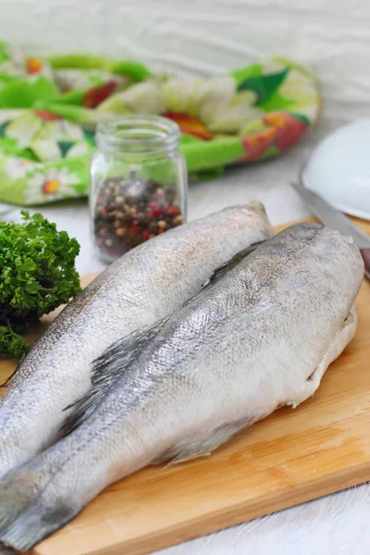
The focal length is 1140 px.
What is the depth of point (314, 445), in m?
0.524
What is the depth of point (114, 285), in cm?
57.3
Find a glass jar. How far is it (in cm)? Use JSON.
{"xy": [136, 183], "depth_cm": 69.1}
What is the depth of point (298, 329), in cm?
53.7
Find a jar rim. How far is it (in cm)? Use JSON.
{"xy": [138, 133], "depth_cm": 72.1}
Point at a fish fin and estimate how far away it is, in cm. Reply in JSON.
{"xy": [109, 372], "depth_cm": 52.1}
